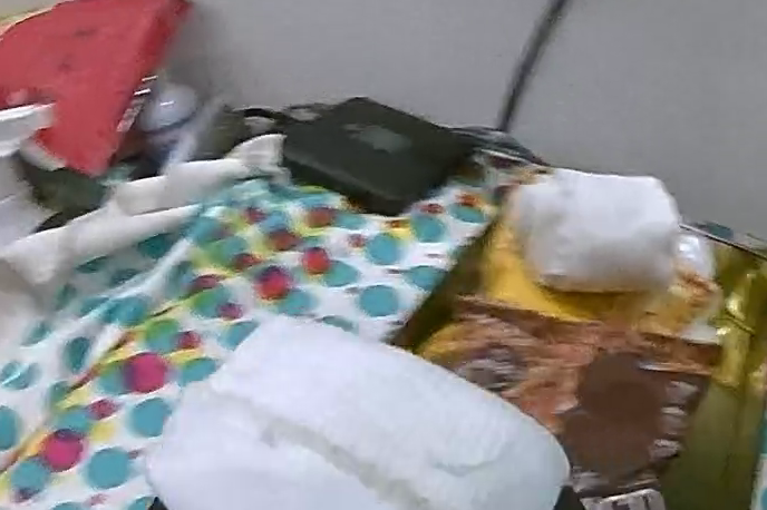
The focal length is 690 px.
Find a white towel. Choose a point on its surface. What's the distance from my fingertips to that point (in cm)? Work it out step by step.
Where the fingertips would meet: at (363, 487), depth ≈ 13.1 cm
White towel: at (584, 229), depth ≈ 26.7 cm
Forward = object depth − fingertip depth = 26.7 − 13.1 = 13.6 cm
Right of the fingertips ≈ 9.0 cm
Down from the fingertips ≈ -6.7 cm
Total distance = √(forward² + right² + down²) = √(13.6² + 9.0² + (-6.7)²) = 17.6 cm
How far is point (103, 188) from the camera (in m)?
0.478
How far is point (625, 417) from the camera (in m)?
0.245
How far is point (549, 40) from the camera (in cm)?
43.1
